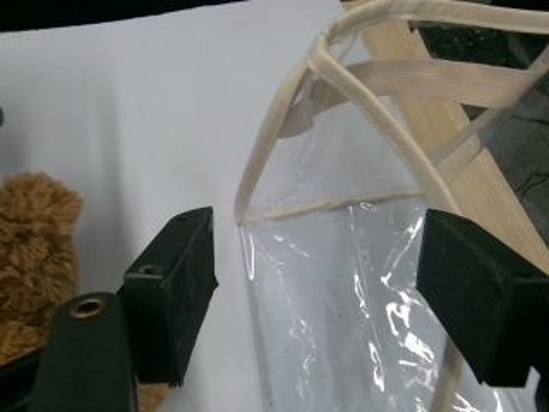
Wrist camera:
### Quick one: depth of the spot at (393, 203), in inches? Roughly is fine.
14in

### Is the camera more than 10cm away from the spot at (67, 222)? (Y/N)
Y

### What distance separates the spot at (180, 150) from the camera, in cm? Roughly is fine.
38cm

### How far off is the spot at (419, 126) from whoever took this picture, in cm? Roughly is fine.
41cm

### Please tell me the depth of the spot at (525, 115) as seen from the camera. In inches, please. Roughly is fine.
54in

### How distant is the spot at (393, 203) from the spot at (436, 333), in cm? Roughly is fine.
12cm

